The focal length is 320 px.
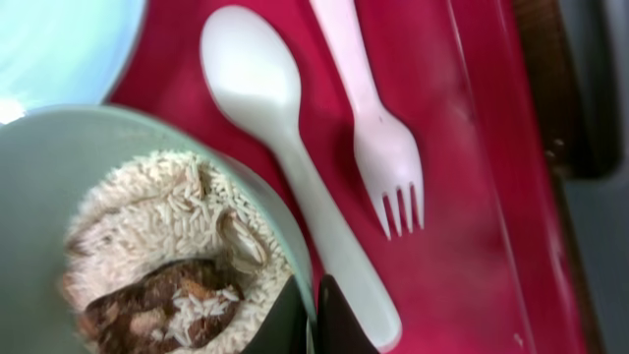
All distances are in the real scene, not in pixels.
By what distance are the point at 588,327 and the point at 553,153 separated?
0.094 m

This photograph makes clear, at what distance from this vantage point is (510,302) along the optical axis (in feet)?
0.509

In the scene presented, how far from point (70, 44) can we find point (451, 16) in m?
0.151

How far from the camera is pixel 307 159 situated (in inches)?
5.20

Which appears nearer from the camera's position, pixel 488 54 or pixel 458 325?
pixel 488 54

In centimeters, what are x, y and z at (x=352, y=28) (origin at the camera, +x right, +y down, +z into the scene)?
(1.4, -5.8, 12.4)

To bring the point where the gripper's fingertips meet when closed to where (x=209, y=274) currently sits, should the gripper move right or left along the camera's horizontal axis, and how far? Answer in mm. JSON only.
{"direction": "left", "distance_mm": 38}

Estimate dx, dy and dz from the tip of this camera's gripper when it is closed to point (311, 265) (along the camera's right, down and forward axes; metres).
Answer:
(-0.001, 0.003, 0.040)

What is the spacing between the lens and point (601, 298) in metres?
0.155

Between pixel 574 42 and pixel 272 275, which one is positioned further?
pixel 574 42

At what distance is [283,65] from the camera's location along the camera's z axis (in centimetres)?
12.2

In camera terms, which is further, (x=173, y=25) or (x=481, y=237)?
(x=481, y=237)

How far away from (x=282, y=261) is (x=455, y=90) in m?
0.101

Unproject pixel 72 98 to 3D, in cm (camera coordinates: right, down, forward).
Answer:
(-9.3, -3.0, 12.1)

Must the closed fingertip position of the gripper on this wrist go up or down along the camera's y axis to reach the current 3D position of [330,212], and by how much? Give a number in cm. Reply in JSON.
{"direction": "up", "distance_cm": 1.9}

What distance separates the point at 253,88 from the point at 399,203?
0.076 m

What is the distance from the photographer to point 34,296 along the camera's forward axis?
11.1 cm

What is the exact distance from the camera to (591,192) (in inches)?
5.43

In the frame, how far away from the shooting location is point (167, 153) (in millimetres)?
115

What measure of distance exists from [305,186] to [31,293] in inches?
4.12

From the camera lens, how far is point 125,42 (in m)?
0.118

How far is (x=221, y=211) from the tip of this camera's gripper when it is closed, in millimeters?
44

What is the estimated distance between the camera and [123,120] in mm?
111

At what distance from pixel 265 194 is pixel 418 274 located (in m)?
0.081

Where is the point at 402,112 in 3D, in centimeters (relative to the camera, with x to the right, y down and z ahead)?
(3.7, -2.8, 13.6)
